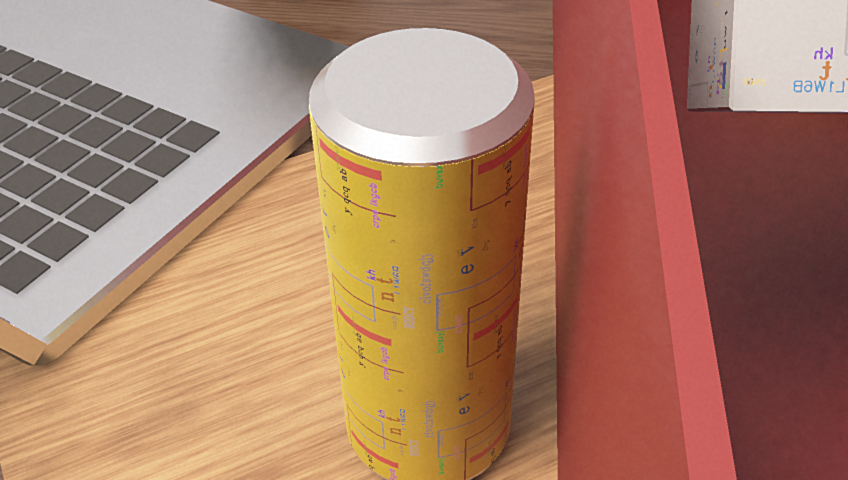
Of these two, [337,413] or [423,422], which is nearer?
[423,422]

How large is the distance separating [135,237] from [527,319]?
151 millimetres

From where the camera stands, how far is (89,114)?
0.426 metres

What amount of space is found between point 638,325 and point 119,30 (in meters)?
0.396

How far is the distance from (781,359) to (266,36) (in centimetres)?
28.1

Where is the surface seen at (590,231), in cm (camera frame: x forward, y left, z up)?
(23.4, -4.0, 0.2)

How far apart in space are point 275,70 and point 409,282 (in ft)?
0.796

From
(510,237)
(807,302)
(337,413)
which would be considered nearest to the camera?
(510,237)

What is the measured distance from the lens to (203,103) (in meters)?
0.433

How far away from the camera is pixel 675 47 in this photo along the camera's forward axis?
477 mm

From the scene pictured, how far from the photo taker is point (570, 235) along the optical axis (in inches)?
11.81

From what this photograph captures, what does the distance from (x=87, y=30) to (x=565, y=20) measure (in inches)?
9.51

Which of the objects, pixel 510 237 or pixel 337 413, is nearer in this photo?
pixel 510 237

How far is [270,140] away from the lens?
41.2 cm

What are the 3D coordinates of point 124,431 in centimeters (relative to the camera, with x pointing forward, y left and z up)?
(31.8, 9.8, -6.3)

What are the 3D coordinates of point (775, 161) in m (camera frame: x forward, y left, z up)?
(0.411, -0.148, 0.033)

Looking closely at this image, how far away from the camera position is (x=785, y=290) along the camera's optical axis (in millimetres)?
356

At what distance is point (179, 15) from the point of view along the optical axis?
1.606 ft

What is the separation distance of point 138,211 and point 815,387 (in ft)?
0.836

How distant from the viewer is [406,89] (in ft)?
0.733

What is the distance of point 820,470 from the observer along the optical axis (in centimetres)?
30.0

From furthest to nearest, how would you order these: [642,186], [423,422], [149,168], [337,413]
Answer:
[149,168], [337,413], [423,422], [642,186]
